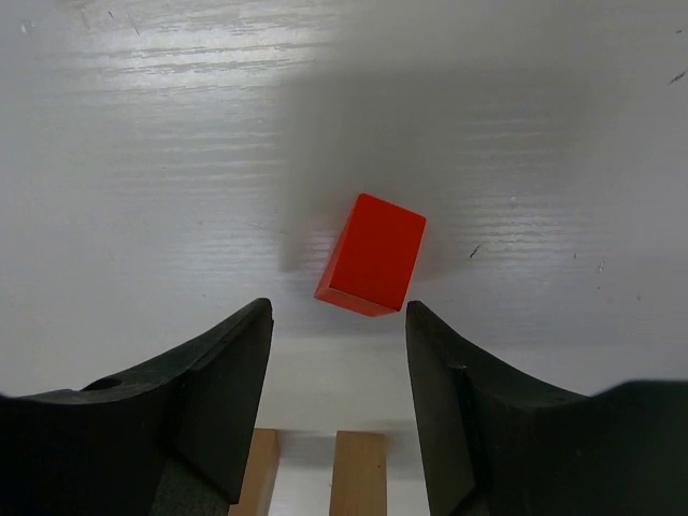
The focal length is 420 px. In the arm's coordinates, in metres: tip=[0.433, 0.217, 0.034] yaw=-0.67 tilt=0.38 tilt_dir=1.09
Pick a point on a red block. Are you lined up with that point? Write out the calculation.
Red block: pixel (367, 278)
Where the gripper would land: (337, 304)
Offset right in the image ≈ 0.011 m
Offset up in the image ≈ 0.015 m
Image right, in the arm's axes = (cos(yaw), sin(yaw)) = (cos(-0.67), sin(-0.67)) = (0.784, -0.621)
Image up, in the arm's axes = (-sin(yaw), cos(yaw)) = (0.621, 0.784)
Move = offset right * image right + offset up * image up = 0.011 * (0.784, -0.621) + 0.015 * (0.621, 0.784) = (0.018, 0.005) m
Goal = tip + move = (0.433, 0.217) + (0.018, 0.005) = (0.451, 0.222) m
Length of the move = sqrt(0.018^2 + 0.005^2) = 0.019 m
Lined up (within 0.02 m)? 0.019 < 0.02, so yes
